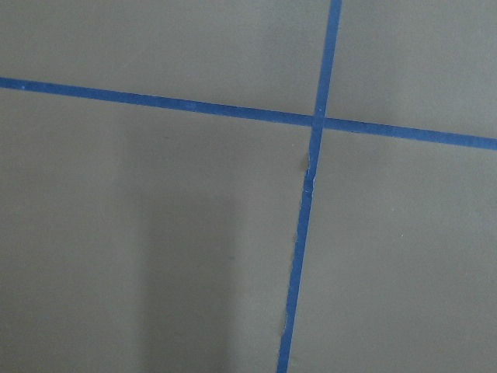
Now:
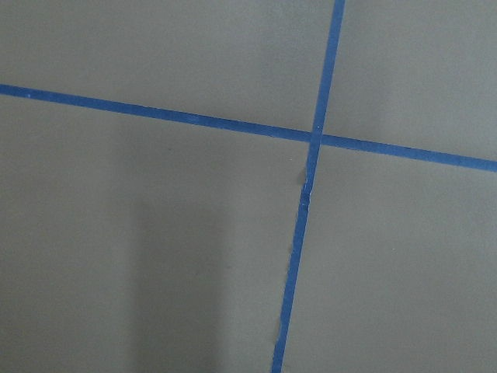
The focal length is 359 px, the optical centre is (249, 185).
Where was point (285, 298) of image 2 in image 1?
[290, 289]
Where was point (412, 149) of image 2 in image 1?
[420, 130]
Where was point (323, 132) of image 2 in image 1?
[325, 115]
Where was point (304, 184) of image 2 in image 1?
[307, 170]
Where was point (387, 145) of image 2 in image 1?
[393, 127]
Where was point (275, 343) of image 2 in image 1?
[281, 334]
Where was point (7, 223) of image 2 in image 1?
[6, 218]
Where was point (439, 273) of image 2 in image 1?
[452, 259]
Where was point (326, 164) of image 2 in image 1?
[330, 148]
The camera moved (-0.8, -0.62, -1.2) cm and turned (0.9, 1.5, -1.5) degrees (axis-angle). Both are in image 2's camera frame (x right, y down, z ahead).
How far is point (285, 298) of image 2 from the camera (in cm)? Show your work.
Match in image 1: (290, 289)
Lens distortion: small
Corrected for the turn = (290, 289) rotated by (-0.9, -1.5, 1.5) degrees = (278, 296)
Parallax in x = 278 - 285 = -7 px, too small to triangulate
Depth ~ 35.4 cm
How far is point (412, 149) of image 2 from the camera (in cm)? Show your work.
Match in image 1: (420, 130)
Lens distortion: small
Corrected for the turn = (420, 130) rotated by (-0.9, -1.5, 1.5) degrees = (410, 141)
Parallax in y = 141 - 149 = -8 px, too small to triangulate
Depth ~ 34.4 cm
